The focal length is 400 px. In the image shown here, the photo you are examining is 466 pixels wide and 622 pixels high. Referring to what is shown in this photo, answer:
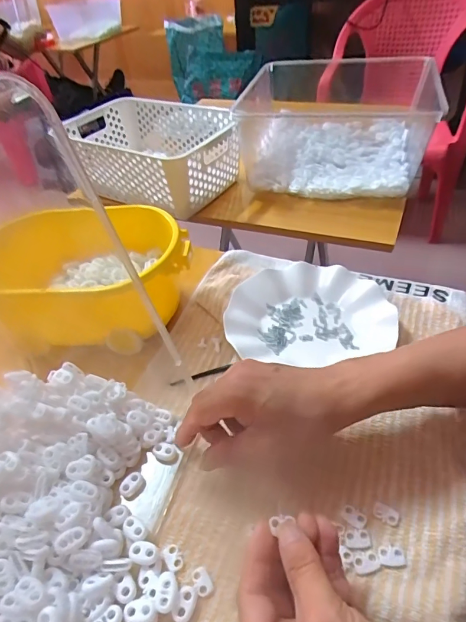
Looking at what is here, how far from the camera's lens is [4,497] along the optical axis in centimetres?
28.6

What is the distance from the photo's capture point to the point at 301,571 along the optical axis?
0.223 m

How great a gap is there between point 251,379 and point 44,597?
0.197 meters

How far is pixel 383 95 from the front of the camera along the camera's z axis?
54.91 inches

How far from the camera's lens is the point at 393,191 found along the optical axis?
25.20 inches

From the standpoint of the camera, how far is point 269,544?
0.828ft

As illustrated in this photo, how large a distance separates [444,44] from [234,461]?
166.6 cm

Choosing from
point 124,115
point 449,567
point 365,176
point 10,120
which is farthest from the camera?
point 10,120

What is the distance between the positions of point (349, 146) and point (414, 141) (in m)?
0.121

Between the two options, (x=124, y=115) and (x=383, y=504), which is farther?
(x=124, y=115)

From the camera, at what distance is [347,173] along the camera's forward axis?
729 millimetres

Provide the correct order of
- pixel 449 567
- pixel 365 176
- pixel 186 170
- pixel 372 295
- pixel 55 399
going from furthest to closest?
pixel 365 176 > pixel 186 170 > pixel 372 295 > pixel 55 399 > pixel 449 567

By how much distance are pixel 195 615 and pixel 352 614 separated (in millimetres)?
124

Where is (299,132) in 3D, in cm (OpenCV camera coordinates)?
(13.1, -35.1, 81.1)

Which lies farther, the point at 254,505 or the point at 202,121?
the point at 202,121

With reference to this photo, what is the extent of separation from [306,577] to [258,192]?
0.595 metres

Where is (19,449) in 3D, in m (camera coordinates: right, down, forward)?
(-0.173, 0.112, 0.316)

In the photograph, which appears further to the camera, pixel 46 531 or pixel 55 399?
pixel 55 399

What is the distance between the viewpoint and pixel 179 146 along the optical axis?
0.811 meters

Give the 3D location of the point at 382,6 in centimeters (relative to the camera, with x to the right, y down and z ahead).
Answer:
(49.9, -101.7, 139.9)

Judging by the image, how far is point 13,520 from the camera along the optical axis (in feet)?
0.927

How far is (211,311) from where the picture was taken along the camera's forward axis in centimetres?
49.2

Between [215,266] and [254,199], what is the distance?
209mm
